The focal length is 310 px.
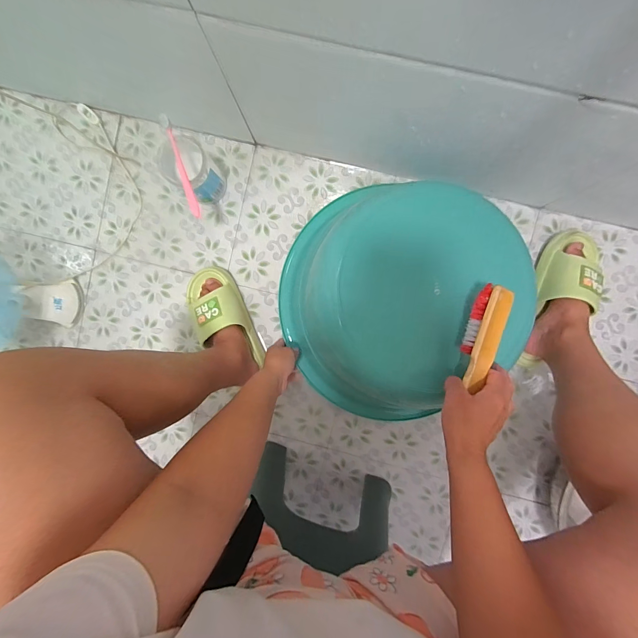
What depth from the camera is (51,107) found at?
2.220ft

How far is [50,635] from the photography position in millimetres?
154

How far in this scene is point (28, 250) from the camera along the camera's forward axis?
0.69 metres

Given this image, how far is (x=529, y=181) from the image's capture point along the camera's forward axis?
1.943ft

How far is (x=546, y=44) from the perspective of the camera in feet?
1.00

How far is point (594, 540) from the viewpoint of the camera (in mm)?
291

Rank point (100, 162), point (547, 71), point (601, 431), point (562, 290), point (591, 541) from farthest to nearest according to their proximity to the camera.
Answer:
point (100, 162), point (562, 290), point (601, 431), point (547, 71), point (591, 541)

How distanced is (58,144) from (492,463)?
3.808ft

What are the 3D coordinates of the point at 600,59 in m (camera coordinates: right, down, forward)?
(0.276, -0.255, 0.307)

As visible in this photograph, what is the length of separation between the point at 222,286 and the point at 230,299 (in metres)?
0.03

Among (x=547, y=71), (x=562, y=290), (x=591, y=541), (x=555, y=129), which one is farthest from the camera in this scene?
(x=562, y=290)

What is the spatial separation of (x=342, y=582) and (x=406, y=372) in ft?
0.94

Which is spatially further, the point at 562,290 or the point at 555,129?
the point at 562,290

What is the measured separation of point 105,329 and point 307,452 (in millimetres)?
532

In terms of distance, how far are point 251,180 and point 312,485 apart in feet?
2.23

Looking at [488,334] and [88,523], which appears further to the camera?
[488,334]

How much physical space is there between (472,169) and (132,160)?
2.250ft

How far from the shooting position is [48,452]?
0.768 ft

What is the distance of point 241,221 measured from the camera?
66.9 centimetres

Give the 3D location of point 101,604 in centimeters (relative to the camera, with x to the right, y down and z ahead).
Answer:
(-12.0, 15.8, 17.3)

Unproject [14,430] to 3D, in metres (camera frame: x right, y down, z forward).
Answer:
(-0.219, 0.081, 0.225)

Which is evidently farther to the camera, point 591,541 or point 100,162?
point 100,162

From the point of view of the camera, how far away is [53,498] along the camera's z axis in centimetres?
23.2
